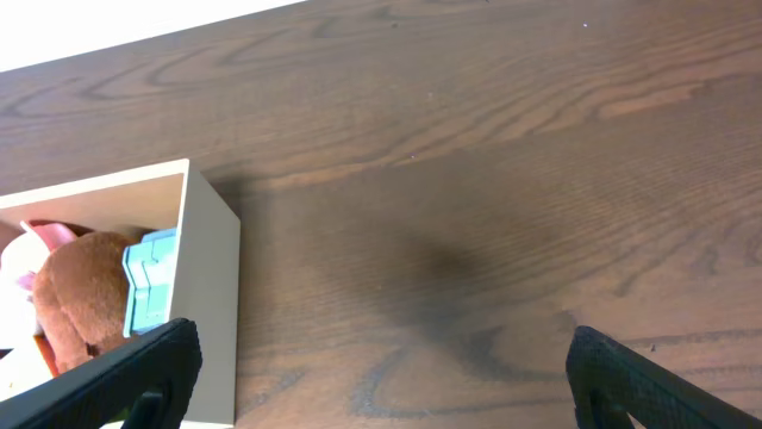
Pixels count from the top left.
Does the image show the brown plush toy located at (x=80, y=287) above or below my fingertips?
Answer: above
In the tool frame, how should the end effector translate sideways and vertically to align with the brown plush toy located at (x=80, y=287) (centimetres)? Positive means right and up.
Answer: (-22.0, -9.6)
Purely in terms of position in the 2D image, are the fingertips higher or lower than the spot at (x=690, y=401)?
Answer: higher
